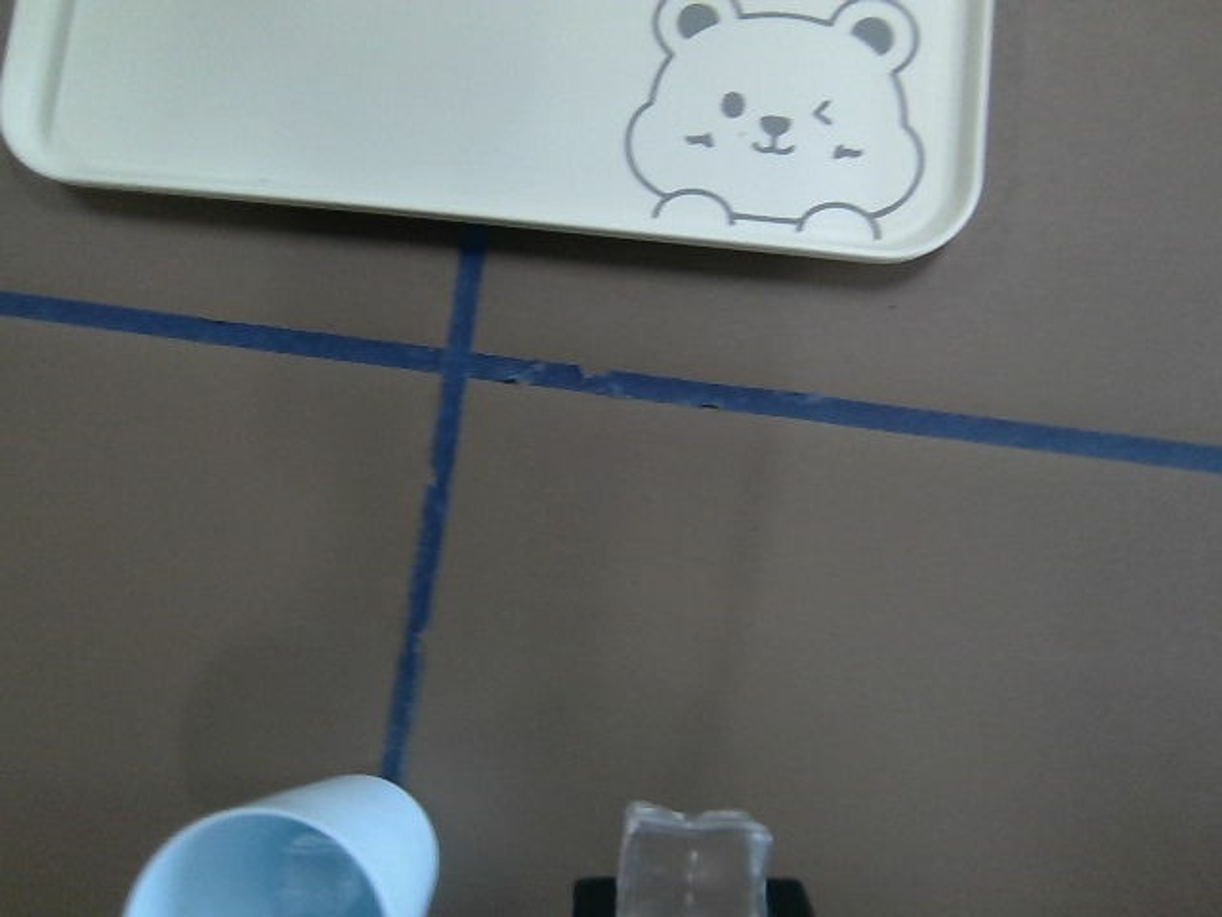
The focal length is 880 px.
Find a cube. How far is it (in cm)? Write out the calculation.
Pixel: (699, 862)
Endpoints: (619, 858), (765, 870)
Apparent size = sqrt((765 - 619)**2 + (870 - 858)**2) = 146 px
Physical size ~ 2.6 cm
Depth = focal length * physical size / apparent size = 880 * 2.6 / 146 = 15.7 cm
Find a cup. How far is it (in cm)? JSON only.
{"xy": [285, 862], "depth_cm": 30.3}
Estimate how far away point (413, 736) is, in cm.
32.3
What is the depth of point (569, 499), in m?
0.330
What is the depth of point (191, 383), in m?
0.343
